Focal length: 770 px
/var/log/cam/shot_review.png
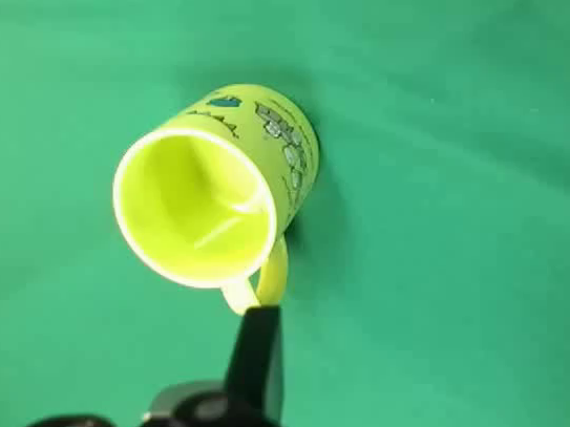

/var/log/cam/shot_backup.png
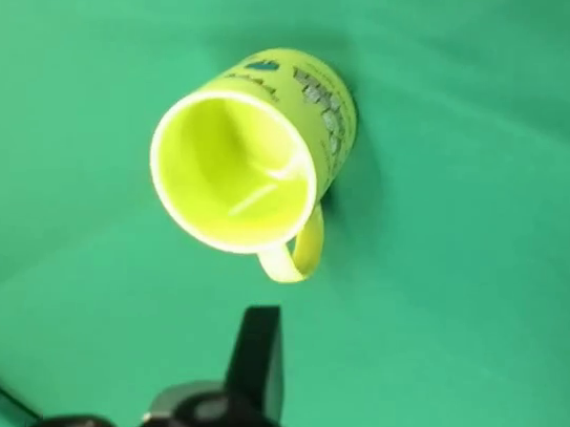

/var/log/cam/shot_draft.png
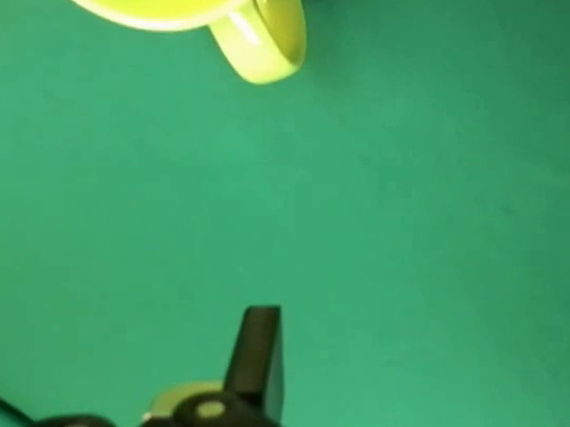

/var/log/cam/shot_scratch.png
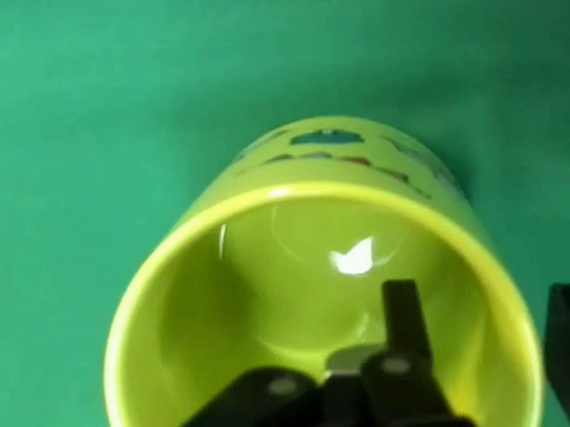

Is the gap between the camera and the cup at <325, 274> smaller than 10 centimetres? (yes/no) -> No.
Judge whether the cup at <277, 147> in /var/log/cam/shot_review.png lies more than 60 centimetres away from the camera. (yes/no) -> No.
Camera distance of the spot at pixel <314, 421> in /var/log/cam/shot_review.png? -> 53.6 centimetres.
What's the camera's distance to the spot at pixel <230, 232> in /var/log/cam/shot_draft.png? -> 38.9 centimetres.
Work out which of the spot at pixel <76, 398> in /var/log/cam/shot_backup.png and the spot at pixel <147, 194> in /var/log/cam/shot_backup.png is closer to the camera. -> The spot at pixel <147, 194> in /var/log/cam/shot_backup.png.
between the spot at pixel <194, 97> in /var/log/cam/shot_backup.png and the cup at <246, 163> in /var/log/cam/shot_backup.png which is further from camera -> The cup at <246, 163> in /var/log/cam/shot_backup.png.
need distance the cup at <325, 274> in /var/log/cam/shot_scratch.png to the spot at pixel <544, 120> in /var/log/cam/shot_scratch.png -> 8.0 centimetres.
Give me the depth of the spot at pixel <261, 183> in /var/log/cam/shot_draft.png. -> 37.2 centimetres.
